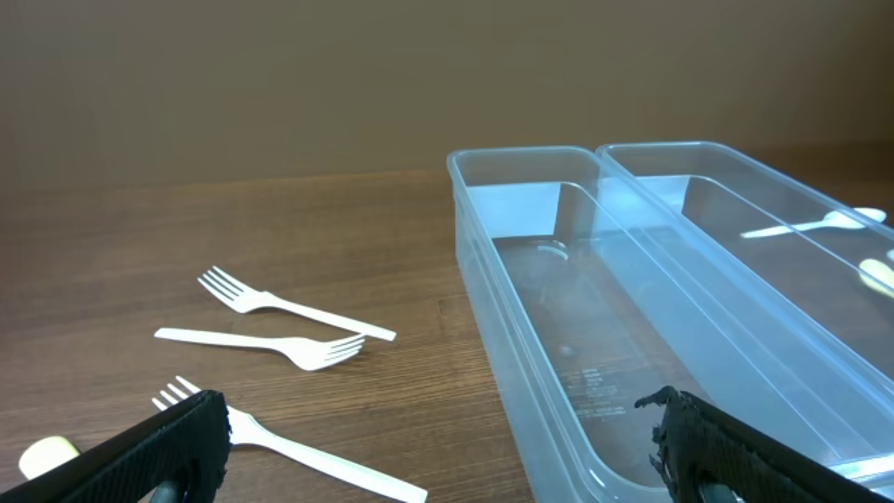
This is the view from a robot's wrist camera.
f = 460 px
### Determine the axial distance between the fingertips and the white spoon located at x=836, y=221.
9.0 inches ahead.

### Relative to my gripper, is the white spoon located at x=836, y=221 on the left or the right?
I'd say right.

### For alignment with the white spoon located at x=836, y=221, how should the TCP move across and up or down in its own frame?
It's 10.9 inches to the right and 1.9 inches down.

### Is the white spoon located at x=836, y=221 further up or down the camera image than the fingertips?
In the camera image, the white spoon located at x=836, y=221 appears further up.

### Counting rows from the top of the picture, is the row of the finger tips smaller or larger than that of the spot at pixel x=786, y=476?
The row number is smaller for the finger tips.

